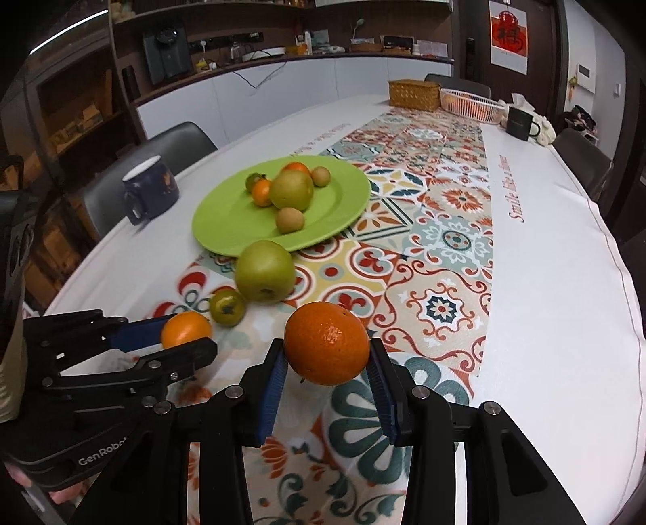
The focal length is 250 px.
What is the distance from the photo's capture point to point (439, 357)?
0.156m

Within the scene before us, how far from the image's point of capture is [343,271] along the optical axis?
216 millimetres

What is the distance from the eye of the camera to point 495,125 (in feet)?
1.890

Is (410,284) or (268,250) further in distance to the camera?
(410,284)

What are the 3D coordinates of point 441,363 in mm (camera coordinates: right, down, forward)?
(79, 59, 152)

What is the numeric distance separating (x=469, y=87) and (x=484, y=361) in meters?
1.322

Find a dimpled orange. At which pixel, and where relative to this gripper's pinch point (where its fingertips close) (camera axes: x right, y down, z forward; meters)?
(326, 343), offset (-0.001, -0.011, -0.036)

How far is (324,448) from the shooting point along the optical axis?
0.125 metres

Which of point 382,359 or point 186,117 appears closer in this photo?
point 382,359

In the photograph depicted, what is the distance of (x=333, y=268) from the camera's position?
21.9cm

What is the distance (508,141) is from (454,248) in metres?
0.563

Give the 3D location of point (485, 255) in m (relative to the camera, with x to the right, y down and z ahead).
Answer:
(0.158, -0.023, 0.213)

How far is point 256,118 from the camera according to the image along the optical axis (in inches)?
42.59

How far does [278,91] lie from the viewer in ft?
3.633

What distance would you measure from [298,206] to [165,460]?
244 mm

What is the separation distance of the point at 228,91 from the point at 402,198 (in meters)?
1.122

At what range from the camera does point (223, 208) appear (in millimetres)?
293

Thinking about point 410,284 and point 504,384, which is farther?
point 410,284
